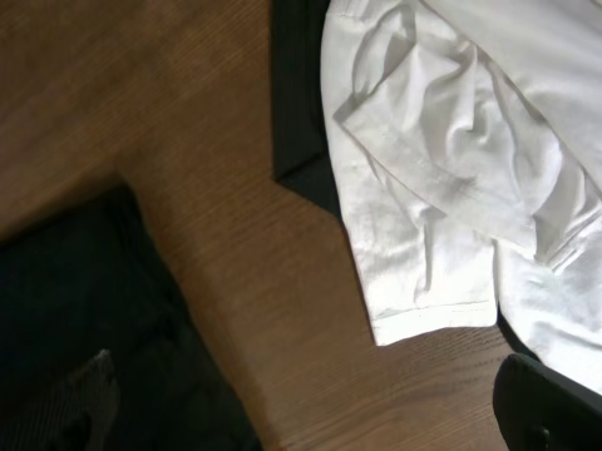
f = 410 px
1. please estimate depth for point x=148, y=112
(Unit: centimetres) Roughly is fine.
28
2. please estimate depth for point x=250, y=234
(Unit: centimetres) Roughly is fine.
29
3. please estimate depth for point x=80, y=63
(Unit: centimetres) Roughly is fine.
28
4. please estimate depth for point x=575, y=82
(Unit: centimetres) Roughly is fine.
22
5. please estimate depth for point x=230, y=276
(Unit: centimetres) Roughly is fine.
29
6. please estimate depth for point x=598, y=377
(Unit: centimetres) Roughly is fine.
26
